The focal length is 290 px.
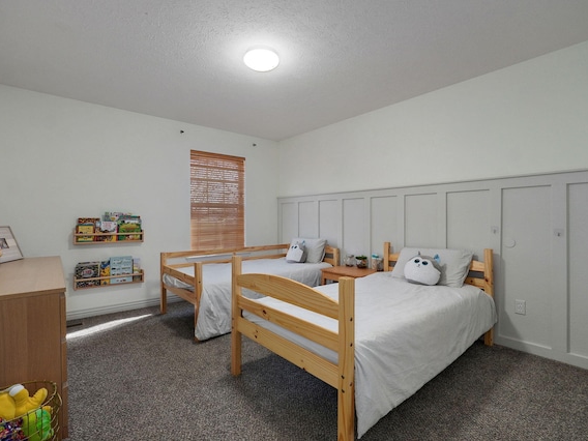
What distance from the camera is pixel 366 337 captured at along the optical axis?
148 centimetres

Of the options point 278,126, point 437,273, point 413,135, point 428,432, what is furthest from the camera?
point 278,126

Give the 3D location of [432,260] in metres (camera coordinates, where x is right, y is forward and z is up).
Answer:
(1.26, 2.69, -0.36)

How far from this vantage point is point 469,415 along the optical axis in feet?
5.52

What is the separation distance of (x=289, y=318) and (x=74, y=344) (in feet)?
7.15

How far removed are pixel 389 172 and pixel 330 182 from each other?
2.99 feet

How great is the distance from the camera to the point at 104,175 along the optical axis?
3.33m

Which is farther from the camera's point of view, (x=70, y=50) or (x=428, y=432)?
(x=70, y=50)

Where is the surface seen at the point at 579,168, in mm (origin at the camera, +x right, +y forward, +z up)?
(2136, 2228, 393)

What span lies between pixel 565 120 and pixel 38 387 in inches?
147

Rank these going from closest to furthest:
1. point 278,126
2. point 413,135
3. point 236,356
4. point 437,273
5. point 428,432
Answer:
point 428,432, point 236,356, point 437,273, point 413,135, point 278,126

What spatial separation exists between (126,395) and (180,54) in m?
2.48

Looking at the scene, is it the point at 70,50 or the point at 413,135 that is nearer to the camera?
the point at 70,50

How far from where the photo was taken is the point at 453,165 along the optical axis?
289 cm

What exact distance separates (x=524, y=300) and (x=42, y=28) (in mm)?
4235

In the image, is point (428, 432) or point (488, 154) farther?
point (488, 154)

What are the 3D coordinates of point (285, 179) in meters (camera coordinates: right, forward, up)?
(-0.15, 4.82, 0.68)

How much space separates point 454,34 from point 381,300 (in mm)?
1968

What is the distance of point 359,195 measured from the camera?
3673 millimetres

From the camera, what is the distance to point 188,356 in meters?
2.35

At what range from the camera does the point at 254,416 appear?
5.41 ft

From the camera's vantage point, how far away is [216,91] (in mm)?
2951

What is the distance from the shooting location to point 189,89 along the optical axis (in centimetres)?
290
